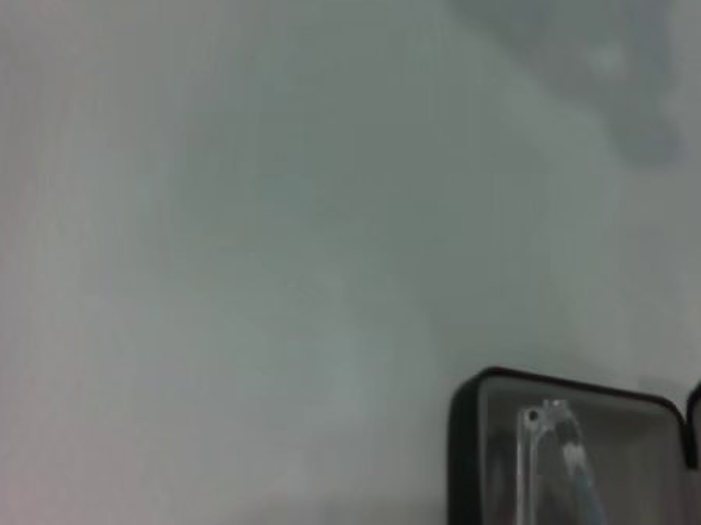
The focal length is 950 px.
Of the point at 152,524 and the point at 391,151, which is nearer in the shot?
the point at 152,524

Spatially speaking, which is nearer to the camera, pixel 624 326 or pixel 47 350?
pixel 47 350

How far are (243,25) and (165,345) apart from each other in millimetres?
105

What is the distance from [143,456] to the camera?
9.35 inches

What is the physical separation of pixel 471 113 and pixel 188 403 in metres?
0.131

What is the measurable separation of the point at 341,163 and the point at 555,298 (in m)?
0.078

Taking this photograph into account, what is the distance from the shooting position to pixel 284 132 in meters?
0.283

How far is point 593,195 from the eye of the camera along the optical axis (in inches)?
12.14

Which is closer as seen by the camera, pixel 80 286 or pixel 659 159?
pixel 80 286

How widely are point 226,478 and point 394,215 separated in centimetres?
9.2

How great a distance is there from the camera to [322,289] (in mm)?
268

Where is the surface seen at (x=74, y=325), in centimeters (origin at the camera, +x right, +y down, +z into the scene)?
(-6.9, 1.6, 24.5)

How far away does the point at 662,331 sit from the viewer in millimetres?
293

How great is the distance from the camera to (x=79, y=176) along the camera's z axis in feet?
0.854

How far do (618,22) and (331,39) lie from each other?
0.369ft

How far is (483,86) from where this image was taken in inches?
12.28

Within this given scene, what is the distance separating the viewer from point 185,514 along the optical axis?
0.772 ft

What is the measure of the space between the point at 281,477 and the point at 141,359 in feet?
0.153

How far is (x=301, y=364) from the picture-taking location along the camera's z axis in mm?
258

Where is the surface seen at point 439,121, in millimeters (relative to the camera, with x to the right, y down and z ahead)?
(29, -45, 301)

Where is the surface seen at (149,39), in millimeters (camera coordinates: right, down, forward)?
(-59, -65, 282)
